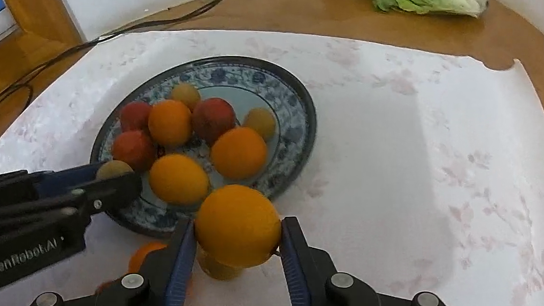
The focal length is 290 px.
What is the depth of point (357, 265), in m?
0.144
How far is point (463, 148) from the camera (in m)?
0.168
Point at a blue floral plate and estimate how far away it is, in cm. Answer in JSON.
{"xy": [247, 83], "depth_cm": 25.0}
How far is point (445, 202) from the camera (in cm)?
14.9
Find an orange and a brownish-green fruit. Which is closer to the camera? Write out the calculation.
Orange: pixel (239, 151), depth ≈ 17.3 cm
Brownish-green fruit: pixel (258, 119), depth ≈ 19.6 cm
Comparison: 17.3 < 19.6
Closer to the camera: orange
